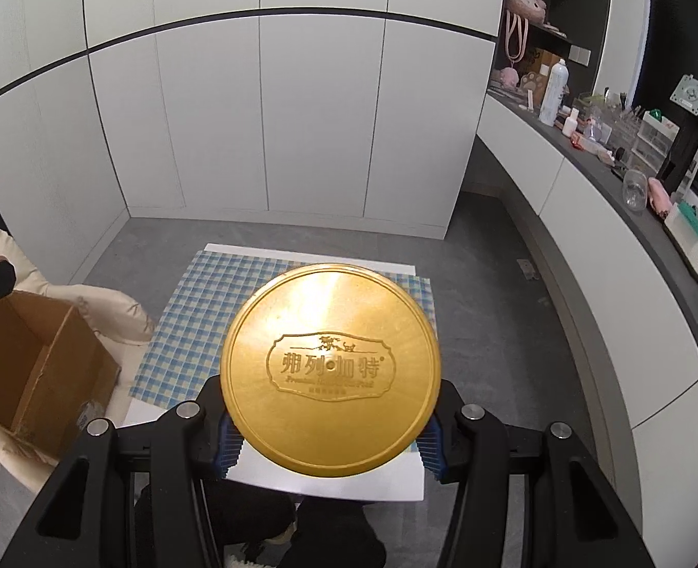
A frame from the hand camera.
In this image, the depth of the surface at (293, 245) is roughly 148.8 cm.
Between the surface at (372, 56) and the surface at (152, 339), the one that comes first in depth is the surface at (152, 339).
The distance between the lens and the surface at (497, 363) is 114.0 cm.
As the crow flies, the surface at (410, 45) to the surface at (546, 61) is 78.3 cm.
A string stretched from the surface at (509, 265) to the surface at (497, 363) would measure 62.4 cm.
